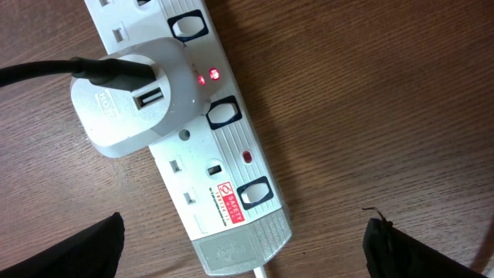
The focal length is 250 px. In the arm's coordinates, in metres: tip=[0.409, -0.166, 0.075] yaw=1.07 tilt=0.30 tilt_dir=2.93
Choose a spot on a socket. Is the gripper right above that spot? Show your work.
Socket: pixel (231, 185)
Where the gripper would land: (253, 179)
Error right in the image ≈ -0.014 m
Error up in the image ≈ -0.003 m
Image right, in the arm's axes = (cos(yaw), sin(yaw)) = (cos(1.07), sin(1.07)) = (0.480, 0.877)
Image up, in the arm's axes = (-sin(yaw), cos(yaw)) = (-0.877, 0.480)
Move = error right × image right + error up × image up = -0.014 × (0.480, 0.877) + (-0.003) × (-0.877, 0.480) = (-0.004, -0.014) m
New position = tip + move = (0.409, -0.166) + (-0.004, -0.014) = (0.405, -0.180) m
Distance to move = √((-0.004)² + (-0.014)²) = 0.015 m
Lined up (within 0.02 m)? 0.015 < 0.02, so yes
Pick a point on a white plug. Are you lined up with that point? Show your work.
White plug: pixel (126, 100)
Where the gripper would land: (253, 179)
Error right in the image ≈ -0.060 m
Error up in the image ≈ 0.048 m
Image right, in the arm's axes = (cos(yaw), sin(yaw)) = (cos(1.07), sin(1.07)) = (0.480, 0.877)
Image up, in the arm's axes = (-sin(yaw), cos(yaw)) = (-0.877, 0.480)
Move = error right × image right + error up × image up = -0.060 × (0.480, 0.877) + 0.048 × (-0.877, 0.480) = (-0.071, -0.030) m
New position = tip + move = (0.409, -0.166) + (-0.071, -0.030) = (0.338, -0.196) m
Distance to move = √((-0.071)² + (-0.030)²) = 0.077 m
Lined up (within 0.02 m)? 0.077 ≥ 0.02, so no
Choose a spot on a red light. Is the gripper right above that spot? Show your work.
Red light: pixel (212, 75)
Where the gripper would land: (253, 179)
Error right in the image ≈ -0.026 m
Error up in the image ≈ 0.064 m
Image right, in the arm's axes = (cos(yaw), sin(yaw)) = (cos(1.07), sin(1.07)) = (0.480, 0.877)
Image up, in the arm's axes = (-sin(yaw), cos(yaw)) = (-0.877, 0.480)
Move = error right × image right + error up × image up = -0.026 × (0.480, 0.877) + 0.064 × (-0.877, 0.480) = (-0.069, 0.008) m
New position = tip + move = (0.409, -0.166) + (-0.069, 0.008) = (0.340, -0.158) m
Distance to move = √((-0.069)² + 0.008²) = 0.069 m
Lined up (within 0.02 m)? 0.069 ≥ 0.02, so no
